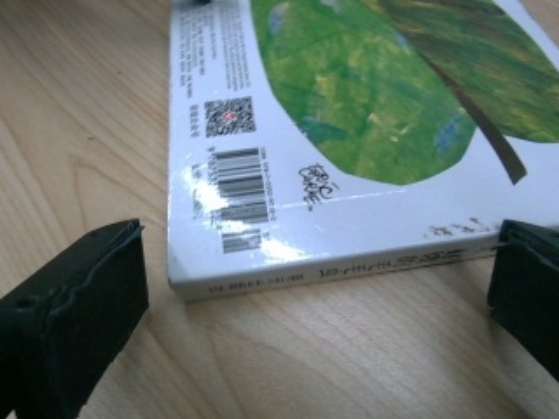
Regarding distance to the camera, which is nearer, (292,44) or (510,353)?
(510,353)

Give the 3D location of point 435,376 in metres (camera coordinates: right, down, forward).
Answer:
(0.038, 0.041, 0.092)

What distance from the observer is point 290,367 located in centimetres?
9.4

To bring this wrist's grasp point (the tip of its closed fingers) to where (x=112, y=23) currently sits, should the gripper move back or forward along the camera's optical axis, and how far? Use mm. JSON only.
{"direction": "forward", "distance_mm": 48}

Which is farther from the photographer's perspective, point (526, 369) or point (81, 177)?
point (81, 177)

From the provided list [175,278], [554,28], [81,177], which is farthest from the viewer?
[554,28]

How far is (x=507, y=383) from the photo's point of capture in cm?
9.1

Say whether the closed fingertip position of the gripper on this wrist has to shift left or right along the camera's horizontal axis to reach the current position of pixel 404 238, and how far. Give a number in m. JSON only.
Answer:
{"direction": "right", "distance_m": 0.021}

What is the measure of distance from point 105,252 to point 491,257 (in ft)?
0.326

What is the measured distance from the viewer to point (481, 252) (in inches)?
4.00

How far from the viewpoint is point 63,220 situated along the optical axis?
116 mm

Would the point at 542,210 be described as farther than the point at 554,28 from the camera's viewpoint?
No

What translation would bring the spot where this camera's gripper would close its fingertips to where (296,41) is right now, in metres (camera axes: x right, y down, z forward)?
(-0.004, -0.066, 0.017)

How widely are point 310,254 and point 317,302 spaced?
0.016 metres

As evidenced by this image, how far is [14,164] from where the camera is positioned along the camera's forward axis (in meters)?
0.126

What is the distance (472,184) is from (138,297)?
0.088 meters

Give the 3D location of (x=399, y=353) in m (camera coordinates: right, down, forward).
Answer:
(0.030, 0.036, 0.095)

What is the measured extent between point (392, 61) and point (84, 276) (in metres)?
0.108

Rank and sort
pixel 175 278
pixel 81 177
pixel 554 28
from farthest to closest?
pixel 554 28 → pixel 81 177 → pixel 175 278

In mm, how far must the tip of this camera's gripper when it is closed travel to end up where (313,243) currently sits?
17

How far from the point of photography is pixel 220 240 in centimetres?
9.7

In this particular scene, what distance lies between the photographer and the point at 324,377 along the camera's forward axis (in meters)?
0.093

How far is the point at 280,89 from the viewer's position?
119mm

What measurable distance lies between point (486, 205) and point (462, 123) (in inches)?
1.06

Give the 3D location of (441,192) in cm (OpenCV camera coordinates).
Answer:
(4.3, -0.4, 10.0)

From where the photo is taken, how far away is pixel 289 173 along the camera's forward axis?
0.105 metres

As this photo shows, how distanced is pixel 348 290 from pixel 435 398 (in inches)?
1.29
